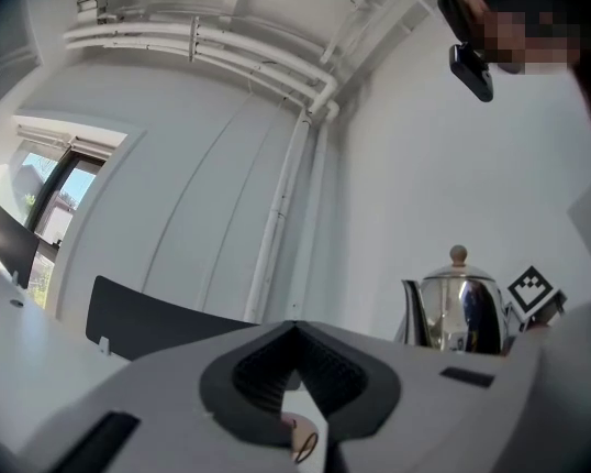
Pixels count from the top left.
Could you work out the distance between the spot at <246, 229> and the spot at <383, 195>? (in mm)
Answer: Approximately 794 mm
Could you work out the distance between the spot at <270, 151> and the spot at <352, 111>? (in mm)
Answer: Approximately 1194 mm
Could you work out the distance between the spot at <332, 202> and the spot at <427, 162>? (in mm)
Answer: Approximately 710 mm
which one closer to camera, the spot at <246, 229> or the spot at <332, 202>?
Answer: The spot at <246, 229>
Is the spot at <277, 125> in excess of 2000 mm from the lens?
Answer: No
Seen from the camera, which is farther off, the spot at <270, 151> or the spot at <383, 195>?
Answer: The spot at <270, 151>
